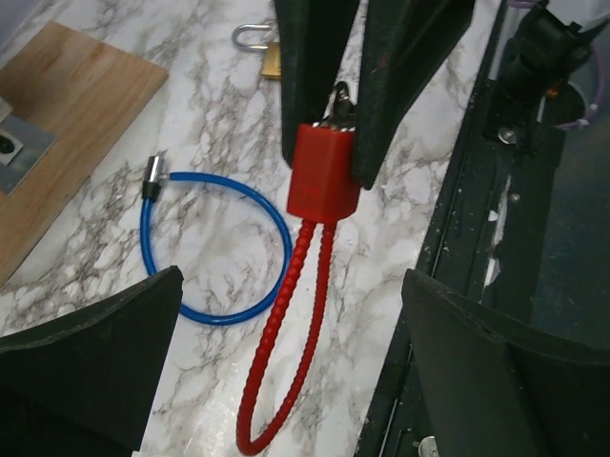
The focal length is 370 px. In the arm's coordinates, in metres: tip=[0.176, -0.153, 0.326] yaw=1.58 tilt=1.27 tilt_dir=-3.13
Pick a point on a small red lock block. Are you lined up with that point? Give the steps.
Small red lock block: at (322, 195)
Where the gripper would land, going straight down: (291, 280)
Offset right in the picture ≈ 0.011 m
Offset up in the picture ≈ 0.016 m
Picture right, in the arm's axes = (cos(yaw), sin(yaw)) = (cos(1.58), sin(1.58)) = (-0.009, 1.000)
Picture up, in the arm's axes = (-sin(yaw), cos(yaw)) = (-1.000, -0.009)
Move = offset right × picture right + offset up × picture up = 0.011 × (-0.009, 1.000) + 0.016 × (-1.000, -0.009) = (-0.016, 0.011) m
New position = tip + move = (0.176, -0.153) + (-0.016, 0.011) = (0.160, -0.142) m
Distance to move = √((-0.016)² + 0.011²) = 0.019 m
Lined up (within 0.02 m)? 0.019 < 0.02, so yes
